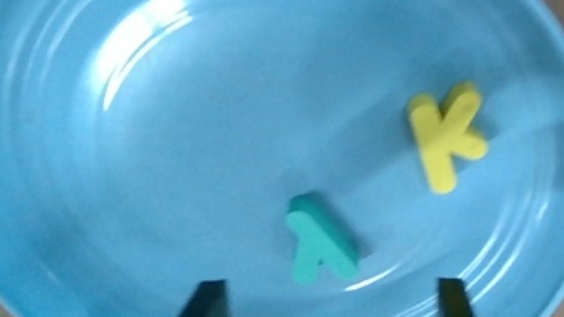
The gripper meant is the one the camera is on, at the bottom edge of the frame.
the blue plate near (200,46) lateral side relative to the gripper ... left
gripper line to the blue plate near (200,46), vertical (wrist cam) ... 3 inches up
